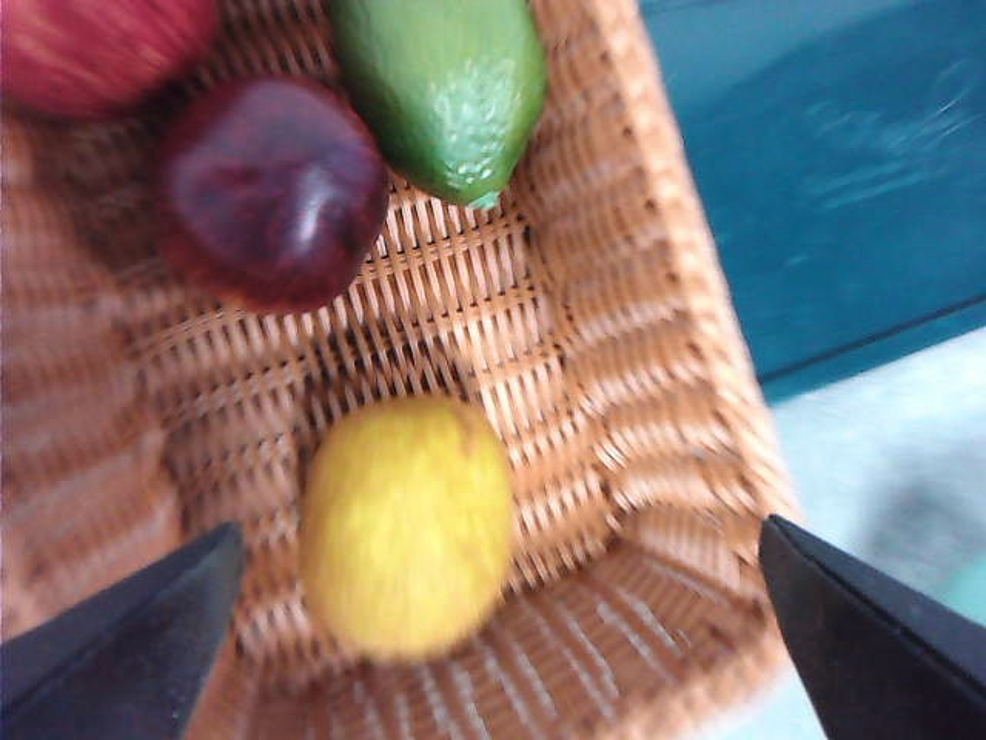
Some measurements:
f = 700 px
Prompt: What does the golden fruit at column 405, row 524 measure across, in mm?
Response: 59 mm.

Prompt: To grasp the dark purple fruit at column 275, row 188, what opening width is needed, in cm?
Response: 5.5 cm.

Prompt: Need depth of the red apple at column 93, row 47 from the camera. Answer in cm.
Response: 16.0 cm.

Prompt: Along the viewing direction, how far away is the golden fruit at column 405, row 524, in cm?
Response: 17.7 cm.

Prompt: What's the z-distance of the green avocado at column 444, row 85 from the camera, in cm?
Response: 18.2 cm.

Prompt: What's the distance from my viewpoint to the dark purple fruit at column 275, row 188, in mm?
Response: 164 mm.

